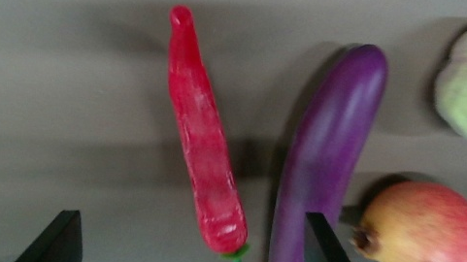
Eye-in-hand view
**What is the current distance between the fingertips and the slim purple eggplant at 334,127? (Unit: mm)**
92 mm.

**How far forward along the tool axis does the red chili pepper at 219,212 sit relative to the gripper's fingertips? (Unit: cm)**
6.2 cm.

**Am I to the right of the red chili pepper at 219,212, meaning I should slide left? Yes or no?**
No.

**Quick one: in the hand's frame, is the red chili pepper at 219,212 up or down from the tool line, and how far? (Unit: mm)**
25 mm down.

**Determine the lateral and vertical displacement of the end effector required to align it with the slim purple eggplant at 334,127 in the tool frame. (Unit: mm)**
74 mm to the right, 31 mm up.

